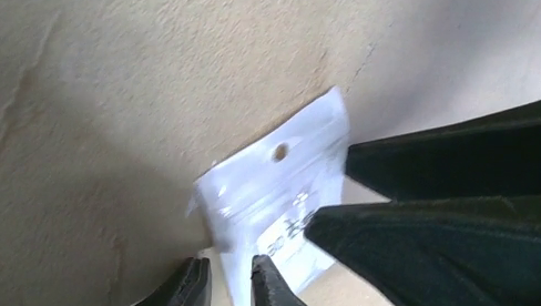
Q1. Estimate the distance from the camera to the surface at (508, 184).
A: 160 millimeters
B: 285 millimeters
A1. A: 160 millimeters

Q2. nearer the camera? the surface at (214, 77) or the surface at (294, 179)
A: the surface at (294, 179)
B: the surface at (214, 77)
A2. B: the surface at (214, 77)

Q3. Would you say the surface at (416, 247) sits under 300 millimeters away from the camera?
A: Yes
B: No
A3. A: Yes

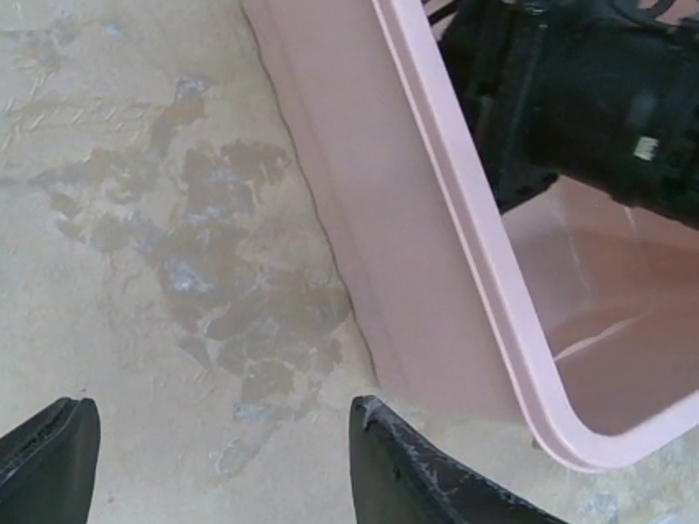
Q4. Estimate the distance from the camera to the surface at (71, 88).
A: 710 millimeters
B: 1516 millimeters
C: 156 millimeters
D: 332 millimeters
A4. D: 332 millimeters

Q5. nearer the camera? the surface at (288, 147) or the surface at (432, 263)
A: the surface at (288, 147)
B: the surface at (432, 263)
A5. B: the surface at (432, 263)

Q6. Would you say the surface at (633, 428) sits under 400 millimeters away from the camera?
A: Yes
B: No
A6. A: Yes

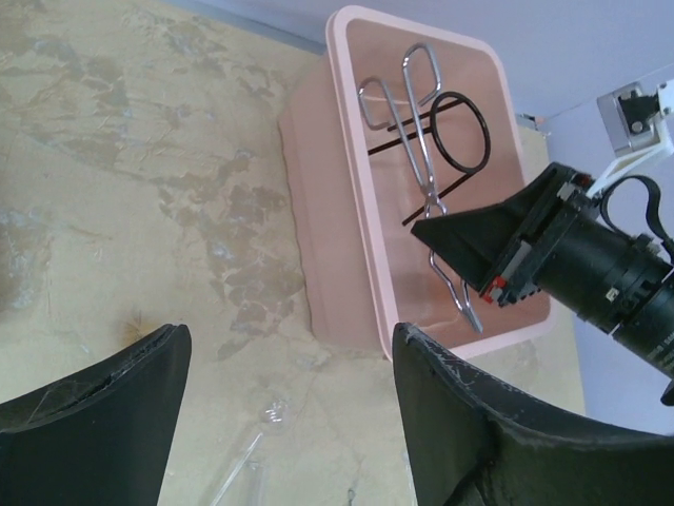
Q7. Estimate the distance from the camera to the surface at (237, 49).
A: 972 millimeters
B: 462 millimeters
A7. B: 462 millimeters

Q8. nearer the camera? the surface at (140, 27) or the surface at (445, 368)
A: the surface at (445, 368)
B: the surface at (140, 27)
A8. A: the surface at (445, 368)

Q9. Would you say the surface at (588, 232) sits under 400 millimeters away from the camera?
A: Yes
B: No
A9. A: Yes

